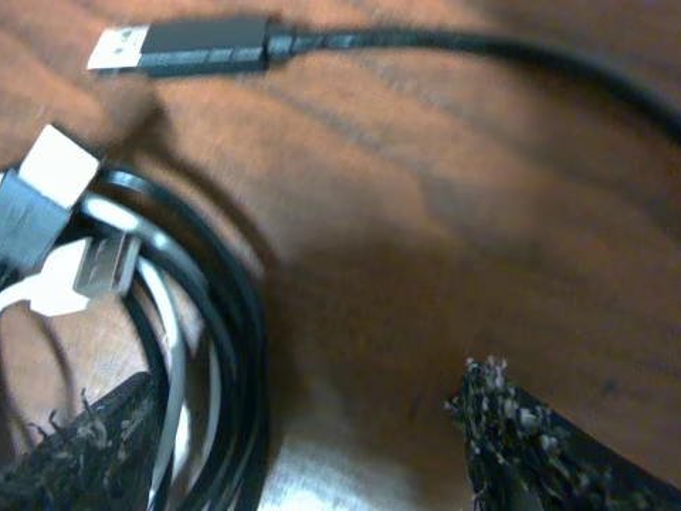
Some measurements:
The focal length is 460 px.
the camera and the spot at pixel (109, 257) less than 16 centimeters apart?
yes

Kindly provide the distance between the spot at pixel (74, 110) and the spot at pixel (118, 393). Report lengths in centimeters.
7.5 centimeters

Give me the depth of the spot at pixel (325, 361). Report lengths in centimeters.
10.4 centimeters

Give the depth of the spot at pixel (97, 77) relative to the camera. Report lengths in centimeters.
11.1 centimeters

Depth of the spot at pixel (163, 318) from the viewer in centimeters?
10.5 centimeters

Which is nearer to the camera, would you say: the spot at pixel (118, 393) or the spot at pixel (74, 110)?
the spot at pixel (118, 393)

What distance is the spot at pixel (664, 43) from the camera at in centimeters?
9.8 centimeters

